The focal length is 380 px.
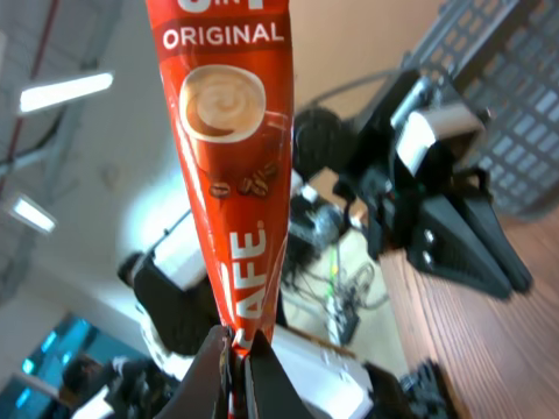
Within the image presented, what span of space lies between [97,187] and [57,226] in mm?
878

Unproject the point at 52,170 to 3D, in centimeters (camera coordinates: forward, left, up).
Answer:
(456.6, 290.6, 50.0)

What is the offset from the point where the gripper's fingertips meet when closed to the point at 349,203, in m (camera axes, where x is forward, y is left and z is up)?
(0.284, -0.077, 0.041)

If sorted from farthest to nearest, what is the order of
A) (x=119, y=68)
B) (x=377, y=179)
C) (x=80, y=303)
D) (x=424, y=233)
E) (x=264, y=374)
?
(x=80, y=303)
(x=119, y=68)
(x=377, y=179)
(x=424, y=233)
(x=264, y=374)

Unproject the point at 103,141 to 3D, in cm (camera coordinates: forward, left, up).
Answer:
(438.8, 214.4, 82.7)

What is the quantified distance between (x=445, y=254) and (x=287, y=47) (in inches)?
10.17

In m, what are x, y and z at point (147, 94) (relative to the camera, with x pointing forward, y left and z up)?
(4.163, 1.508, 1.306)

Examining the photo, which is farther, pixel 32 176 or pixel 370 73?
pixel 32 176

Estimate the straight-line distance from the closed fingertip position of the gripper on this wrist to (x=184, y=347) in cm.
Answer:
34.4

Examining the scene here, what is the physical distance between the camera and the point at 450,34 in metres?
0.813

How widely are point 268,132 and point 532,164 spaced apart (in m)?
0.626

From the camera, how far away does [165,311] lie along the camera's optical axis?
0.399m

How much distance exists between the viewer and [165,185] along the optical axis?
14.664 feet

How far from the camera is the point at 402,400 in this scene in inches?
19.93

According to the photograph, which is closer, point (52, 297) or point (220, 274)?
point (220, 274)

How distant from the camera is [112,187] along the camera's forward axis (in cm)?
456.1

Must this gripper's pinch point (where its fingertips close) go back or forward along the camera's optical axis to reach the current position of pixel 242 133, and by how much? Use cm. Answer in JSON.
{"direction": "back", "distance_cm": 2.2}

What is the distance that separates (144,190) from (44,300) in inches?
99.73

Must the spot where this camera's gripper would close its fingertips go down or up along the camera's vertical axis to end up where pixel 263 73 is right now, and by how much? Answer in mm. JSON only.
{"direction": "up", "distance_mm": 61}

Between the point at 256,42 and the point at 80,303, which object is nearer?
the point at 256,42

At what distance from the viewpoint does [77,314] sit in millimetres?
5247

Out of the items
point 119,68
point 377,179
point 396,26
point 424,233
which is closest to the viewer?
point 424,233

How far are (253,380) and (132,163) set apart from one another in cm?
475.3

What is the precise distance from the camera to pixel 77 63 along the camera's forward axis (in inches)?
152.05

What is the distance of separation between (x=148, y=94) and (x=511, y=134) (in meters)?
4.203

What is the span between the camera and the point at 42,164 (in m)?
4.523

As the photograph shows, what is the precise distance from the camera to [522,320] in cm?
56.7
